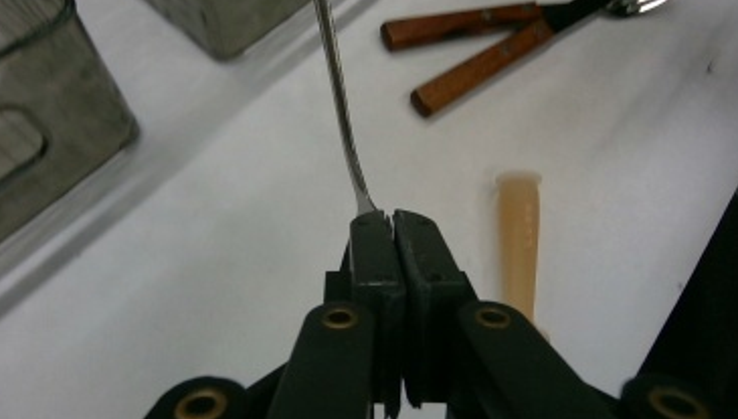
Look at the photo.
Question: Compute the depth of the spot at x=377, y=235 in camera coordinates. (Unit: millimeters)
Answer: ~94 mm

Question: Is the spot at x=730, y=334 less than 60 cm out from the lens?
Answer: yes

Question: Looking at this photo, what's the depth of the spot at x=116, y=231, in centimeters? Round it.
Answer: ~18 cm

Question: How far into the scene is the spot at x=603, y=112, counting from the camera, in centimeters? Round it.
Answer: ~25 cm

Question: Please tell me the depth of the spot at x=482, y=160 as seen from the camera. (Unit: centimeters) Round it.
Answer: ~23 cm

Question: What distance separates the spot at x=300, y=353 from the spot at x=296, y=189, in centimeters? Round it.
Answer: ~15 cm

